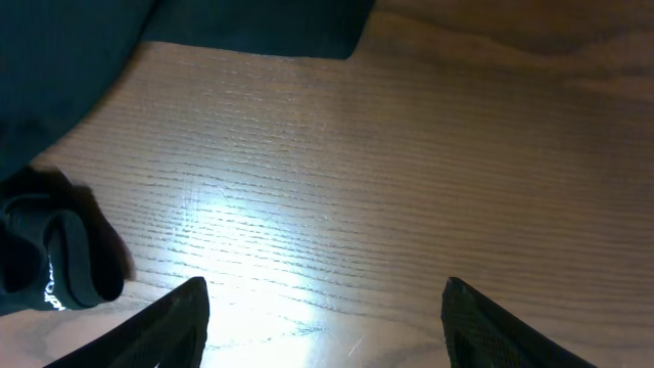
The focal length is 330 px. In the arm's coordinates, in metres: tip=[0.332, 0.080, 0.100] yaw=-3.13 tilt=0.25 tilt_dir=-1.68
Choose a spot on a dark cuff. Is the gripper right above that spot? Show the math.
Dark cuff: pixel (56, 260)
Spot straight below the gripper: (319, 206)
Offset right in the picture ≈ -0.157 m
Offset up in the picture ≈ -0.032 m
Picture right, in the arm's axes = (cos(yaw), sin(yaw)) = (cos(-3.13), sin(-3.13)) = (-1.000, -0.012)
Picture up, in the arm's axes = (-sin(yaw), cos(yaw)) = (0.012, -1.000)
Move = offset right × picture right + offset up × picture up = -0.157 × (-1.000, -0.012) + (-0.032) × (0.012, -1.000) = (0.157, 0.034) m
New position = tip + move = (0.332, 0.080) + (0.157, 0.034) = (0.489, 0.114) m
Distance to move = √(0.157² + 0.034²) = 0.161 m
Lined up (within 0.02 m)? 0.161 ≥ 0.02, so no
